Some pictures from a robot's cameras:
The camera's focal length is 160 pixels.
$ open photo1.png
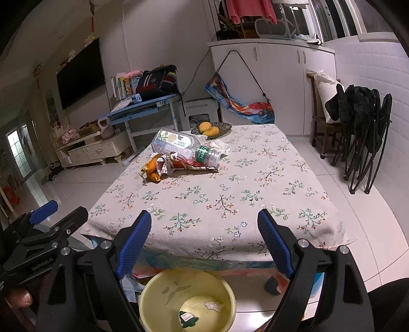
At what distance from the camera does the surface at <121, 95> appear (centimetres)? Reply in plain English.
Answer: The surface at <121, 95> sits 137 centimeters from the camera.
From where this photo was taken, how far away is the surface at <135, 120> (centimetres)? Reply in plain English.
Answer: The surface at <135, 120> is at a depth of 163 centimeters.
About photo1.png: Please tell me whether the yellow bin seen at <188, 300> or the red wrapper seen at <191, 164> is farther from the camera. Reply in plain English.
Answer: Of the yellow bin seen at <188, 300> and the red wrapper seen at <191, 164>, the one farther from the camera is the yellow bin.
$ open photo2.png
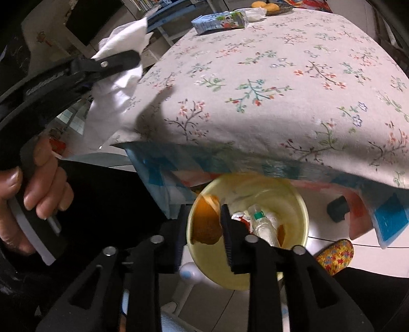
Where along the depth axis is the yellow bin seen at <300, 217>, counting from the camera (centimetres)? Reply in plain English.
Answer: The yellow bin seen at <300, 217> appears at a camera distance of 22 centimeters.
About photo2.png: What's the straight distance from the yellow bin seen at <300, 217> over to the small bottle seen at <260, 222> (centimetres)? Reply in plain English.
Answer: The small bottle seen at <260, 222> lies at a distance from the yellow bin seen at <300, 217> of about 20 centimeters.
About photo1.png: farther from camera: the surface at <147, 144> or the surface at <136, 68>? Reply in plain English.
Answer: In terms of distance to the camera, between the surface at <147, 144> and the surface at <136, 68> the larger belongs to the surface at <147, 144>.
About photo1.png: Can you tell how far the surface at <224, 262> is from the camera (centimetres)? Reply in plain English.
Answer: The picture puts the surface at <224, 262> at a depth of 23 centimeters.
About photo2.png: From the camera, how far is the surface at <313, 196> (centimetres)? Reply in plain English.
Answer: The depth of the surface at <313, 196> is 40 centimeters.
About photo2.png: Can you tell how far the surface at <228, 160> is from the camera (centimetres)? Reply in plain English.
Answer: From the look of it, the surface at <228, 160> is 22 centimeters from the camera.
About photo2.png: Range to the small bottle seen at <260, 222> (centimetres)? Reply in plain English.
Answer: The small bottle seen at <260, 222> is at a depth of 41 centimeters.
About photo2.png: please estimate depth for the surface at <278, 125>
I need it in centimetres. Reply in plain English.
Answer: Seen from the camera, the surface at <278, 125> lies at a depth of 11 centimeters.
